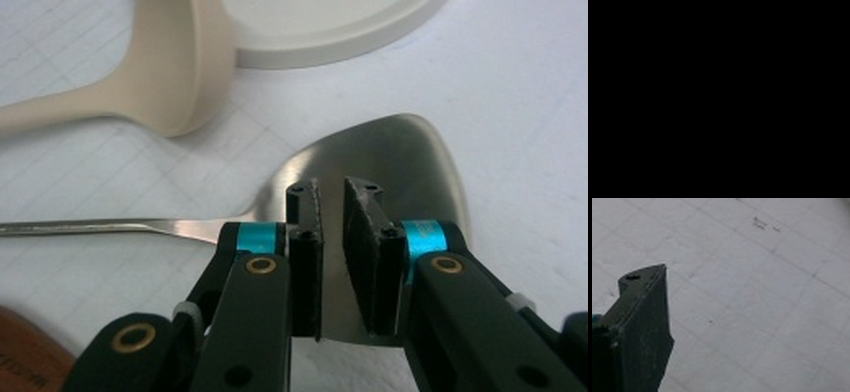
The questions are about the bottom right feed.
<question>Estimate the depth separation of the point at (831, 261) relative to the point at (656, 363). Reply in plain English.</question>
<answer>Behind the point at (656, 363), at a greater camera distance, sits the point at (831, 261), by 0.091 m.</answer>
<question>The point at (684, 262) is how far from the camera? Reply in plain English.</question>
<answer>In this image, the depth of the point at (684, 262) is roughly 0.183 m.</answer>
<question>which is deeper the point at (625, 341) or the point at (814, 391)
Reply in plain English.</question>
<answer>Checking the point at (625, 341) against the point at (814, 391), the farther from the camera turns out to be the point at (814, 391).</answer>
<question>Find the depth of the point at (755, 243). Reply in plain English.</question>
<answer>The range from the camera to the point at (755, 243) is 0.190 m.</answer>
